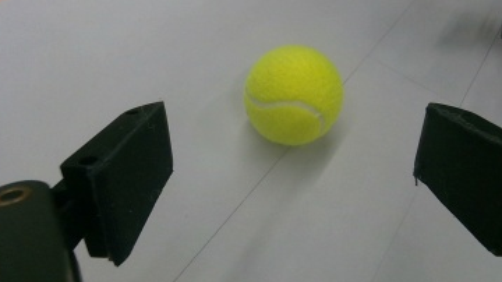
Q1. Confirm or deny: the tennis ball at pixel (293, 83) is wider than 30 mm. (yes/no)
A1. yes

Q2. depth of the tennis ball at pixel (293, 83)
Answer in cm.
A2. About 17.6 cm from the camera.

